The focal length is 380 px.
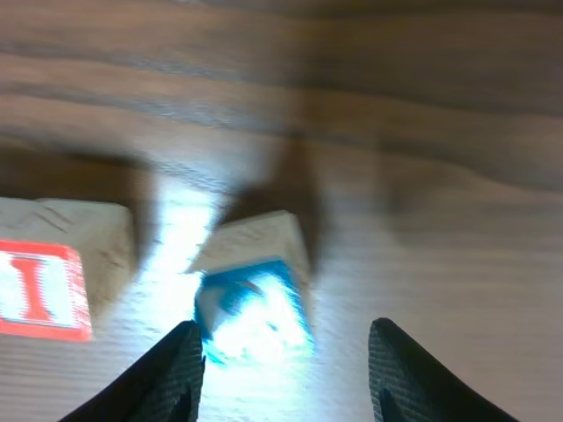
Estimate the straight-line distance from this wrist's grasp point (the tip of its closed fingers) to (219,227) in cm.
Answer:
4.5

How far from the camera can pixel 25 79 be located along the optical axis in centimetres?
11.1

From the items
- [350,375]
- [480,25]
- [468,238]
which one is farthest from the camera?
[350,375]

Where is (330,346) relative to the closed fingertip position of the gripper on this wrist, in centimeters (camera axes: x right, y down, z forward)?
(1.8, 1.4, 4.1)

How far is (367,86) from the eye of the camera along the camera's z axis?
105 millimetres

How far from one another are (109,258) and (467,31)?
0.386ft

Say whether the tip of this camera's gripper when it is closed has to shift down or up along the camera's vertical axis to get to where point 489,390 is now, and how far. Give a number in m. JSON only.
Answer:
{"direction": "down", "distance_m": 0.031}

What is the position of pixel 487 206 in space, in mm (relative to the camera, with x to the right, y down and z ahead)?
(62, -1, 114)

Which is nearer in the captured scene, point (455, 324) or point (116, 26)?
point (116, 26)

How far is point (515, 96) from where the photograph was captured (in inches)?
4.04

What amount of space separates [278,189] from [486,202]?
6.2 cm

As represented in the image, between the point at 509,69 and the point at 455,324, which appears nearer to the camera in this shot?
the point at 509,69

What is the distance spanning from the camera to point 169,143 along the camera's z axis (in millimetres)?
115

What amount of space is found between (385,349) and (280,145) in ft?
0.204

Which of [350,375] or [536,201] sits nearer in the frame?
[536,201]

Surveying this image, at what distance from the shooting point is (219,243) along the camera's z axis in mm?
113

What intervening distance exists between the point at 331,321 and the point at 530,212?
7.1 centimetres

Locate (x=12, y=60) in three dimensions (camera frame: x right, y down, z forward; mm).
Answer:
(-78, -44, 109)

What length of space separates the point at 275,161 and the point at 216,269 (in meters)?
0.037

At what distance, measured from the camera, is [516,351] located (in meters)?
0.131

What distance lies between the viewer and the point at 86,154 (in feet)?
0.387

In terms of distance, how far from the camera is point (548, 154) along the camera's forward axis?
0.107 metres

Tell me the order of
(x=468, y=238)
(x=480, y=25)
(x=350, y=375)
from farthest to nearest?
(x=350, y=375)
(x=468, y=238)
(x=480, y=25)

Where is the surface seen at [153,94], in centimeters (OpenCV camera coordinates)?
(-3.7, -3.4, 11.0)

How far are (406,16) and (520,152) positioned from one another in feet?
0.164

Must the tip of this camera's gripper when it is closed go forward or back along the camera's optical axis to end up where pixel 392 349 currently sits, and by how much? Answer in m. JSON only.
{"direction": "back", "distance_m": 0.019}

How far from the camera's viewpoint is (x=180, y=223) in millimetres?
124
